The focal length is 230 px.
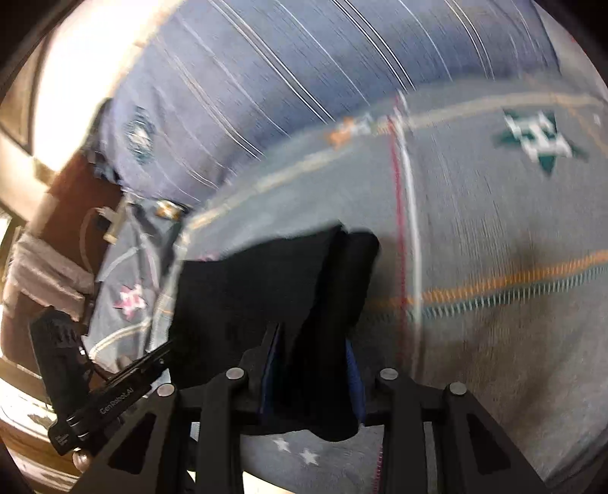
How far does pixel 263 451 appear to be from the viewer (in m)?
0.170

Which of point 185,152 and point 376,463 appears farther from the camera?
point 185,152

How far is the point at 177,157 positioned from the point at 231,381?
56.3 cm

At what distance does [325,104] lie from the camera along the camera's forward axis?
324 millimetres

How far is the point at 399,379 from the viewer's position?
71 mm

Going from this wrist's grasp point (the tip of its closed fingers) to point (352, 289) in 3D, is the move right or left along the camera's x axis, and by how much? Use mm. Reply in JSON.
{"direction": "right", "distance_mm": 20}

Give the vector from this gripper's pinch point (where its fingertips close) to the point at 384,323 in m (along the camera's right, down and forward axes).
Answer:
(0.051, 0.002, 0.023)

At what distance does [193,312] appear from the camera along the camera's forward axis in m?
0.181

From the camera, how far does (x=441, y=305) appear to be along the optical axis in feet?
0.435

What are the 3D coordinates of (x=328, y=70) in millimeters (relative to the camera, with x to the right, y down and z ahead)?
(31, -313, 272)

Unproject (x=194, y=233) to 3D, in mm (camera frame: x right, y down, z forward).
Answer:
(-248, -73, 460)

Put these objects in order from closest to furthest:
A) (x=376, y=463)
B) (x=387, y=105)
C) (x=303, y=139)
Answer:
(x=376, y=463), (x=387, y=105), (x=303, y=139)

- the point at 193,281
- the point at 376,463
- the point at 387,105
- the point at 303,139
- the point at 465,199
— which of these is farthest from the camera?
the point at 303,139

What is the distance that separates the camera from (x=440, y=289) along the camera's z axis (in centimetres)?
13.7

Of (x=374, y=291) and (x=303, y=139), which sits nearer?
(x=374, y=291)

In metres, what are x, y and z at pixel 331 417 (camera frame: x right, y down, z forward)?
(0.011, 0.071, 0.094)

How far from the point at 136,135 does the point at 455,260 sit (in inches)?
27.97

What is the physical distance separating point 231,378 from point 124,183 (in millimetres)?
799

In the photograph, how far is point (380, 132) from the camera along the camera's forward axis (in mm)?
239

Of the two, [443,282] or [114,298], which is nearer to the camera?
[443,282]

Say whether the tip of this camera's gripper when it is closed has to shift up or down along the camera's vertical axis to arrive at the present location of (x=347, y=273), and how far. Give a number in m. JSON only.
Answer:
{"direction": "up", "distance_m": 0.033}

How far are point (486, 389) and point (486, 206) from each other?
127mm

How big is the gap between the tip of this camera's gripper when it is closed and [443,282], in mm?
92

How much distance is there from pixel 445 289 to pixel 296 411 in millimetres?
117

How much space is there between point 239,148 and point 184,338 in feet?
1.262

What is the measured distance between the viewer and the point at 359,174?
225mm

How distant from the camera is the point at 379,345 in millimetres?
148
